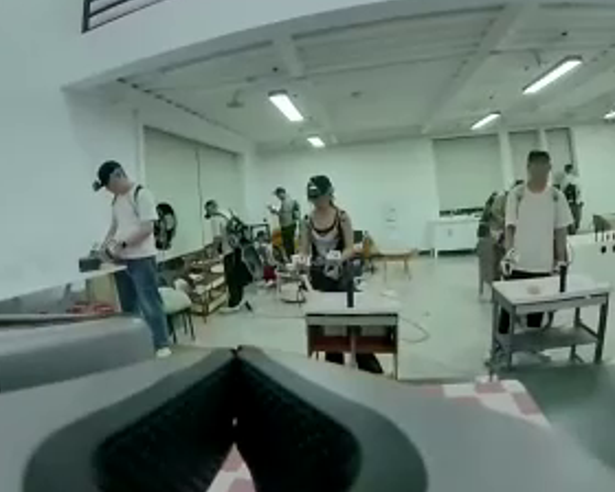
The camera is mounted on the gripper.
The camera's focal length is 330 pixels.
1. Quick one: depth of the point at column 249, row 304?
It's roughly 4.85 metres from the lens.
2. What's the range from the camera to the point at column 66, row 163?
Estimated at 2.44 metres.
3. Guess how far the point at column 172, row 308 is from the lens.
Around 3.21 metres.
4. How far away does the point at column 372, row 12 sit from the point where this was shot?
1.89 metres, roughly.
